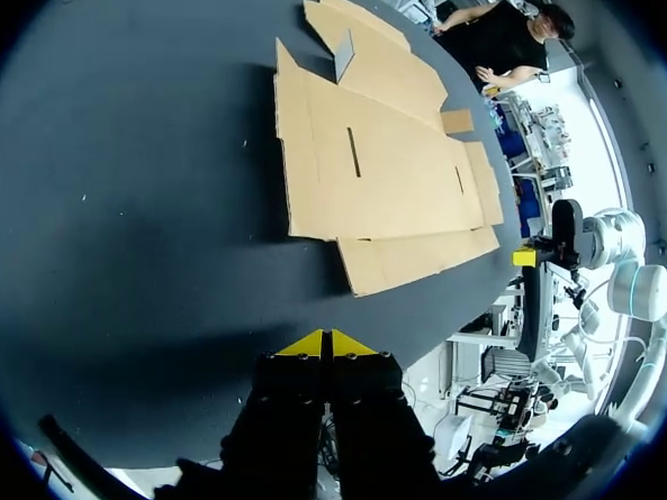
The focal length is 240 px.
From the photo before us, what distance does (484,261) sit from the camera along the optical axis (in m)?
0.307

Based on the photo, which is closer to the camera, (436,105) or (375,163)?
(375,163)

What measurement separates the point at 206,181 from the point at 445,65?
61.7 centimetres

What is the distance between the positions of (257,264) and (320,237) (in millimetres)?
38

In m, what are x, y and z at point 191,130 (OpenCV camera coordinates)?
(-0.079, -0.067, 0.104)

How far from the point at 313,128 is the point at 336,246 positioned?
3.23 inches

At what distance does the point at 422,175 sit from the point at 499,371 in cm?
198.1

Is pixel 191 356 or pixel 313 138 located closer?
pixel 191 356

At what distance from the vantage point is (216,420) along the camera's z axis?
0.094 m

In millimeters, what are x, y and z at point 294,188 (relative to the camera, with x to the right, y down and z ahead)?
(-18, -28, 105)

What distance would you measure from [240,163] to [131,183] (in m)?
0.063

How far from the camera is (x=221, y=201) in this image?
4.44 inches

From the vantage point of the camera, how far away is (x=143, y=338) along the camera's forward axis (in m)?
0.081

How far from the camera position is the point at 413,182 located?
21.0 cm

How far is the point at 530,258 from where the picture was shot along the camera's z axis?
0.858ft

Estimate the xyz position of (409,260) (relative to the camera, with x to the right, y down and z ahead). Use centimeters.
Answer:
(6.1, 0.8, 18.3)

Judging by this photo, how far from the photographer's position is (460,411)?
1639mm

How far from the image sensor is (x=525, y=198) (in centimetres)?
299.3

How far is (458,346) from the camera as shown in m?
1.470

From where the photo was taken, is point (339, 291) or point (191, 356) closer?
point (191, 356)

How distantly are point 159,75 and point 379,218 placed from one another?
190 millimetres

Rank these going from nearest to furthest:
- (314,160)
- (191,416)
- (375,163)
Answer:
(191,416) < (314,160) < (375,163)

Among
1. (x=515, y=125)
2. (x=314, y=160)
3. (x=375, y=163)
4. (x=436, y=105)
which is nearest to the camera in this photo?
(x=314, y=160)
